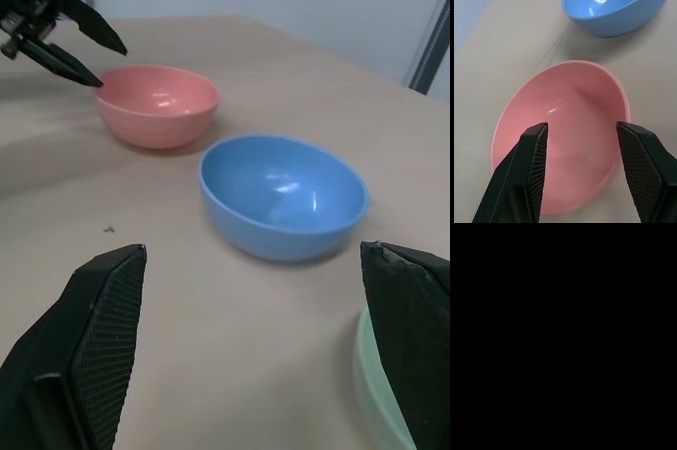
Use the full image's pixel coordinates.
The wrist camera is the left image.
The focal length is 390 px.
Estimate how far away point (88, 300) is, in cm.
6.9
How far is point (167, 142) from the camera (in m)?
0.375
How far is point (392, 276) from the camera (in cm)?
8.3
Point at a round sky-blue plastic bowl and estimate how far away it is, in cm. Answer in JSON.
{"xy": [282, 196], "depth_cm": 34.0}
